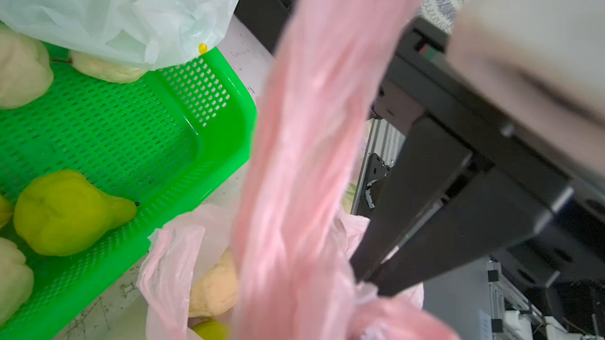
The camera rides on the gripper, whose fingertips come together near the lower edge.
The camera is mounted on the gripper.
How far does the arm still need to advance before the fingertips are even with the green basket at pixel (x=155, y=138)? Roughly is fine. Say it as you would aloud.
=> twenty-eight centimetres
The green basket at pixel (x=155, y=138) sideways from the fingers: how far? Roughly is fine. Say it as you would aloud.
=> left by nineteen centimetres
